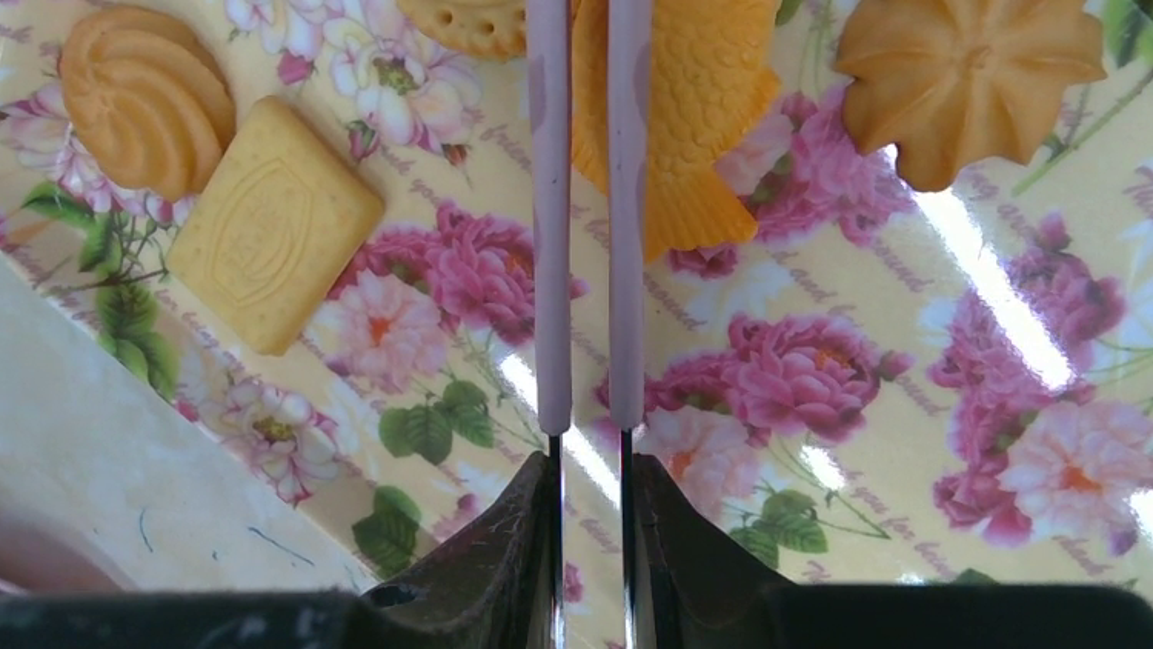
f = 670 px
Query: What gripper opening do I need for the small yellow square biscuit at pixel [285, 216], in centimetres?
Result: I'd estimate 3.5 cm.
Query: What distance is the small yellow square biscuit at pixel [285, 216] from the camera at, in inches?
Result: The depth is 5.9 in.
